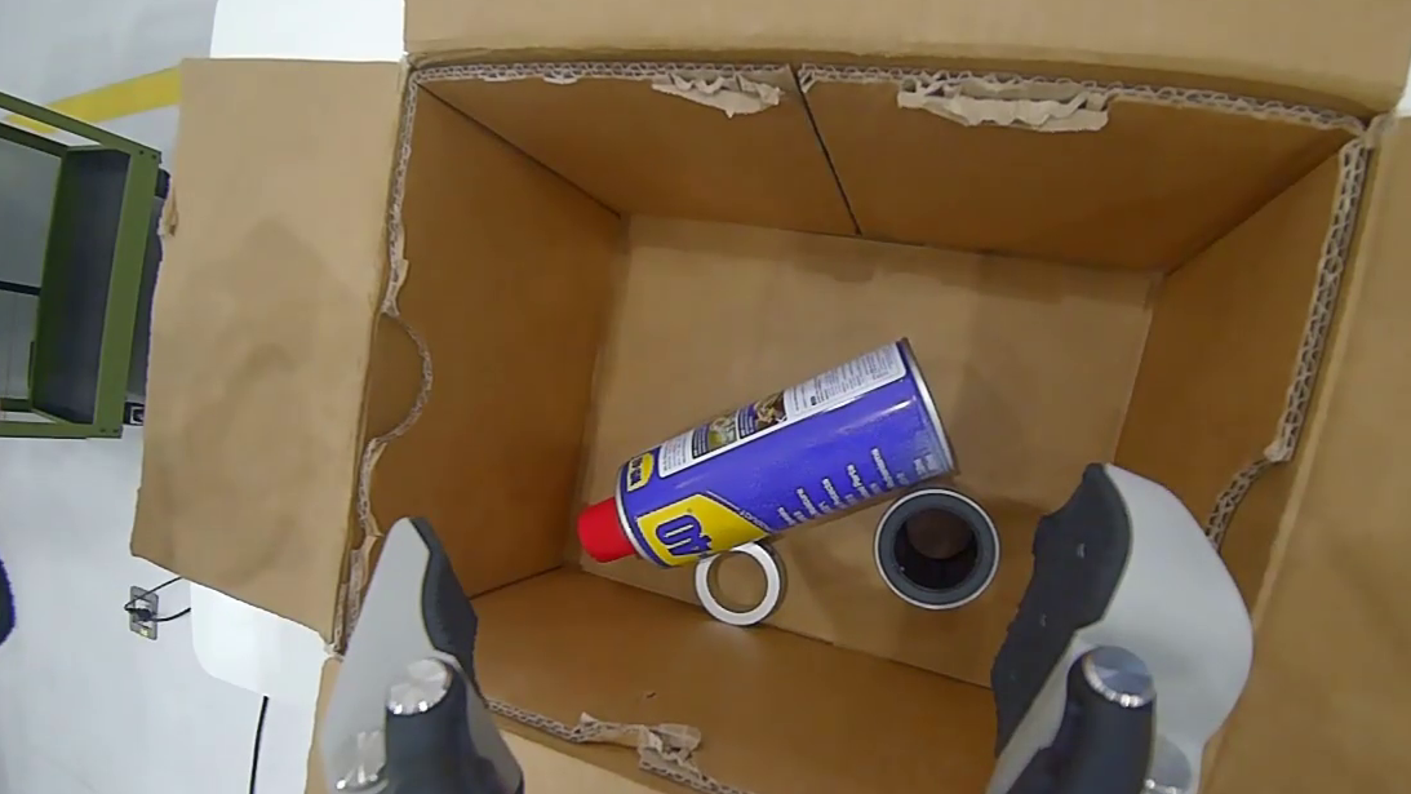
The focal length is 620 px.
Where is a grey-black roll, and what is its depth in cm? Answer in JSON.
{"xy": [933, 546], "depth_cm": 28.3}
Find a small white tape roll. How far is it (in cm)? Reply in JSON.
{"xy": [741, 585], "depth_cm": 35.6}
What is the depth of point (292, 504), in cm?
24.9
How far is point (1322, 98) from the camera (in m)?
0.137
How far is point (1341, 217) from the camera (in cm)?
14.3
